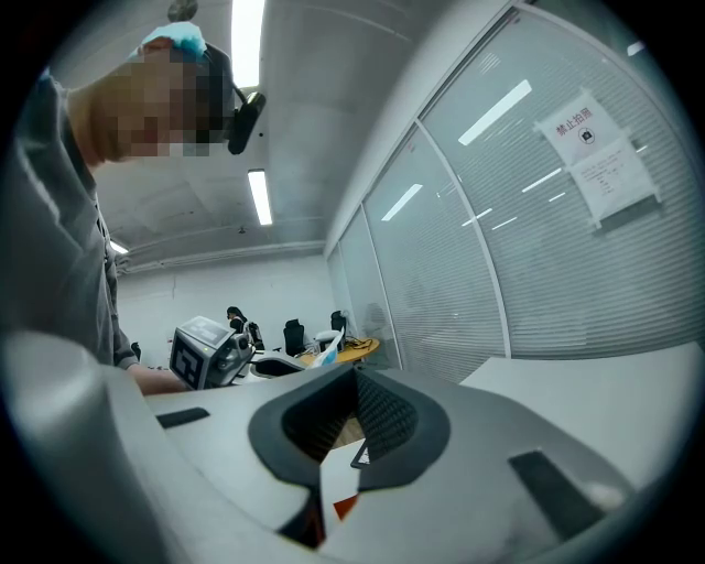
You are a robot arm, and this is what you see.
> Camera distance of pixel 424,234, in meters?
1.120 m.
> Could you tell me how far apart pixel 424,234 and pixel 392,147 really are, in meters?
0.829 m.
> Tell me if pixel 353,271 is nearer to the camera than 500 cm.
Yep.
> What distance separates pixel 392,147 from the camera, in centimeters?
118.2 cm.
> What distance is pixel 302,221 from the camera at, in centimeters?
356.1 cm.
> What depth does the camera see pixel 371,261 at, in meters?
1.901 m.
